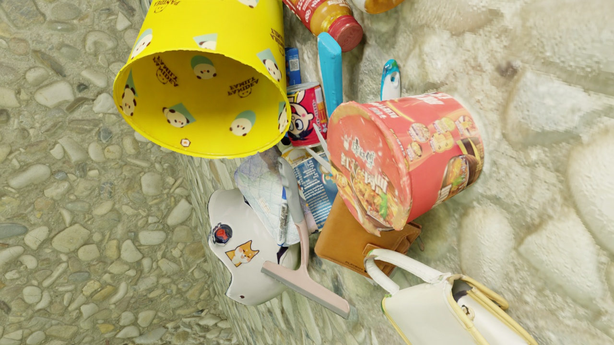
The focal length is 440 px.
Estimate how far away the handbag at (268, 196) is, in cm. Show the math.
Opposite edges: (251, 155), (297, 242)
Physical size ≈ 19.2 cm
Apparent size = √((297 - 251)² + (242 - 155)²) = 98 px
Distance from the camera = focal length × physical size / apparent size = 440 × 19.2 / 98 = 86.2 cm
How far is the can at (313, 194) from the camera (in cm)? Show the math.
Opposite edges: (294, 166), (322, 227)
Physical size ≈ 10.7 cm
Apparent size = √((322 - 294)² + (227 - 166)²) = 67 px
Distance from the camera = focal length × physical size / apparent size = 440 × 10.7 / 67 = 70.3 cm
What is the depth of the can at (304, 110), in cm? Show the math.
Opposite edges: (307, 82), (306, 146)
Physical size ≈ 10.1 cm
Apparent size = √((307 - 306)² + (146 - 82)²) = 64 px
Distance from the camera = focal length × physical size / apparent size = 440 × 10.1 / 64 = 69.4 cm
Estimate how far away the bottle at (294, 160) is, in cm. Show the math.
Opposite edges: (282, 151), (305, 199)
Physical size ≈ 9.5 cm
Apparent size = √((305 - 282)² + (199 - 151)²) = 53 px
Distance from the camera = focal length × physical size / apparent size = 440 × 9.5 / 53 = 78.9 cm
